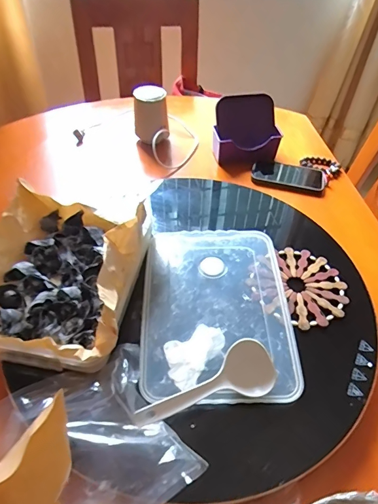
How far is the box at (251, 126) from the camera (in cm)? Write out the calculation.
Opposite edges: (247, 94), (247, 166)
True span: about 19.2 cm
Span in the image = 166 - 94 = 72 px
Focal length: about 370 px
Distance = focal length * true span / span in the image = 370 * 19.2 / 72 = 98.7 cm
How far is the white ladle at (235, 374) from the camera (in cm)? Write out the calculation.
Opposite edges: (139, 426), (261, 343)
True span: about 20.1 cm
Span in the image = sqrt((261 - 139)^2 + (426 - 343)^2) = 148 px
Distance = focal length * true span / span in the image = 370 * 20.1 / 148 = 50.3 cm
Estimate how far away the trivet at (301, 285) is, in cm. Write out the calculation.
Opposite edges: (247, 284), (347, 285)
True span: about 17.9 cm
Span in the image = sqrt((347 - 247)^2 + (285 - 284)^2) = 100 px
Distance = focal length * true span / span in the image = 370 * 17.9 / 100 = 66.2 cm
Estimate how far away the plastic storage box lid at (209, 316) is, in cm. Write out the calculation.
Opposite edges: (221, 230), (221, 403)
True span: about 29.2 cm
Span in the image = 403 - 230 = 173 px
Distance = focal length * true span / span in the image = 370 * 29.2 / 173 = 62.5 cm
